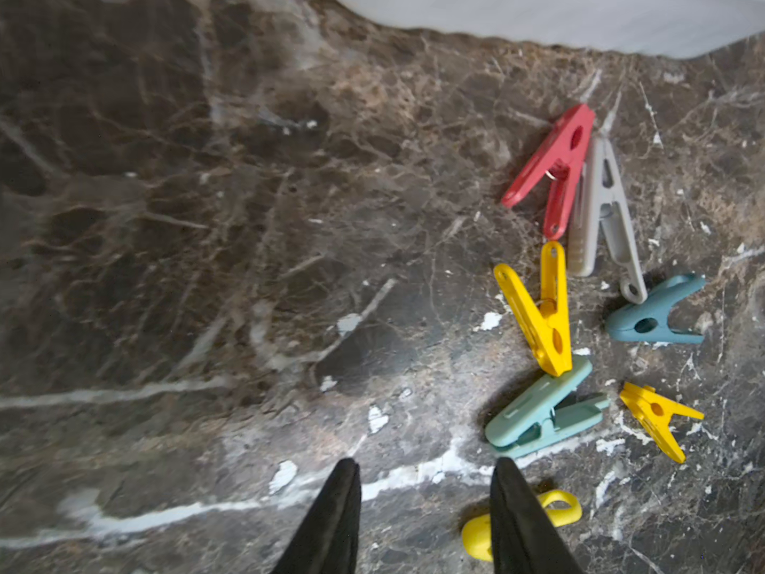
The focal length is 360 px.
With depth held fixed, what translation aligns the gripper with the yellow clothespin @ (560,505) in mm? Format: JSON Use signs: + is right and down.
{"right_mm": 66, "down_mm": 82}

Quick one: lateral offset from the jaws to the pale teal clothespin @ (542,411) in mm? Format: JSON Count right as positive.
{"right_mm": 52}

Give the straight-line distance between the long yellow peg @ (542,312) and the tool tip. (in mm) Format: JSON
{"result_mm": 93}

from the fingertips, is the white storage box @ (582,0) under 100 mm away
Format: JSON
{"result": false}

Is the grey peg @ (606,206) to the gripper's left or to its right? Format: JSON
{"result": "right"}

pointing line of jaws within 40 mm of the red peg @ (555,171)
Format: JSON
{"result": false}

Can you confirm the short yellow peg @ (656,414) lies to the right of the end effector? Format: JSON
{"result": true}

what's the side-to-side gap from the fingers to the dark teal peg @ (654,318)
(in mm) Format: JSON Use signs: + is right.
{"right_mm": 114}

